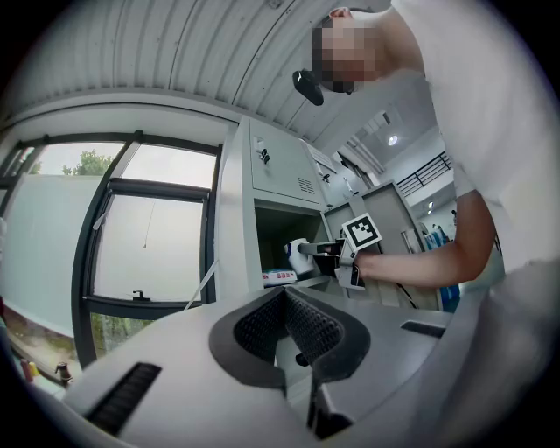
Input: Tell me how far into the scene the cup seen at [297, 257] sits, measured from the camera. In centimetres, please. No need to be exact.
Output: 36 centimetres.
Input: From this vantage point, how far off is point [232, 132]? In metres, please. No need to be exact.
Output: Depth: 1.11 metres.
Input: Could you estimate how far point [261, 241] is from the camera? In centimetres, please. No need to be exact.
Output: Roughly 72 centimetres.
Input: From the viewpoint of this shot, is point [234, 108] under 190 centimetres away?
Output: yes
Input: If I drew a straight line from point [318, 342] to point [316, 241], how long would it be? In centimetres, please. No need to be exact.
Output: Around 42 centimetres.
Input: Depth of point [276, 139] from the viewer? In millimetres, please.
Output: 510 millimetres from the camera.
